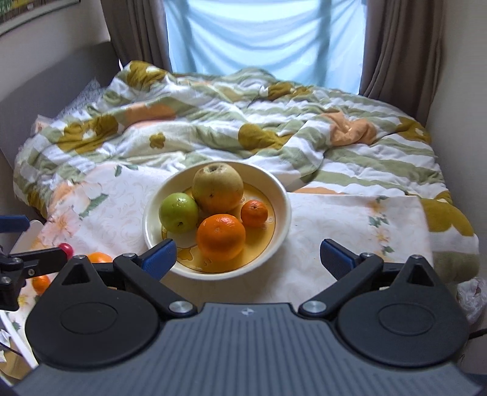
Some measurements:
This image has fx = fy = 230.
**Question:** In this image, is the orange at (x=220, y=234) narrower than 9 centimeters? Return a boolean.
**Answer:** true

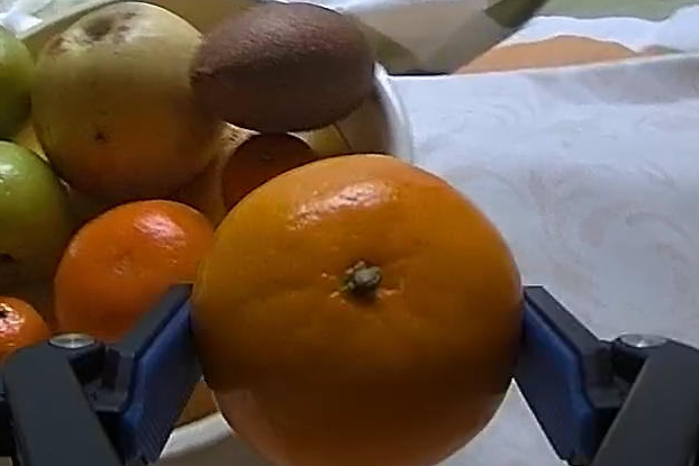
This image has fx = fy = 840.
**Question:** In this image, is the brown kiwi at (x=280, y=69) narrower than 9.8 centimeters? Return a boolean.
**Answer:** true

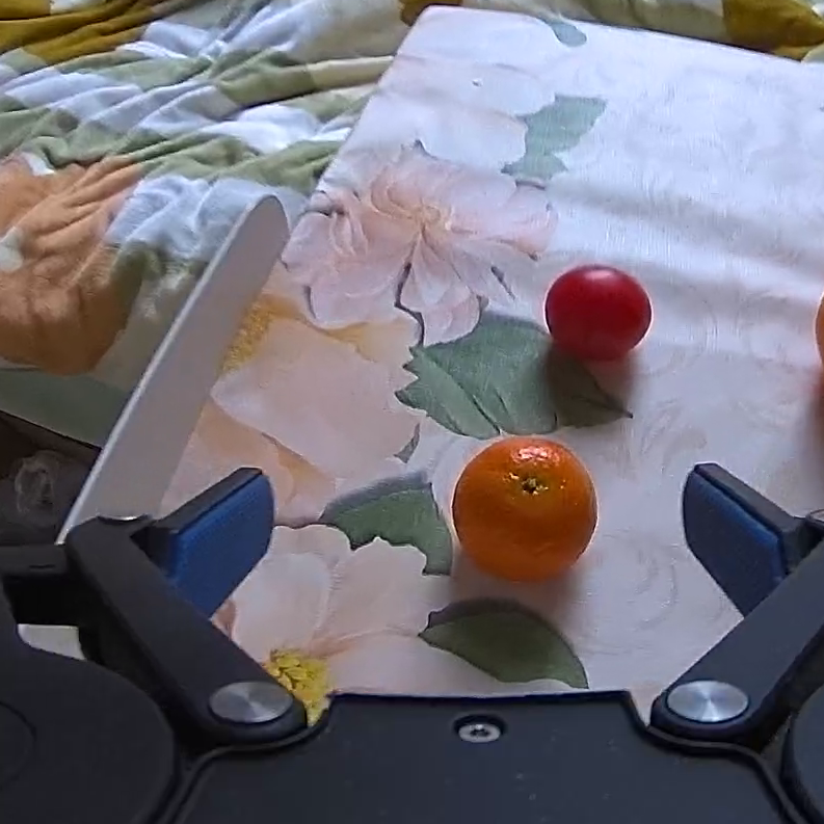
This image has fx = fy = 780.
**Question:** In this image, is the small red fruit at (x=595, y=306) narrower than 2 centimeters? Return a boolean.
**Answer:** false

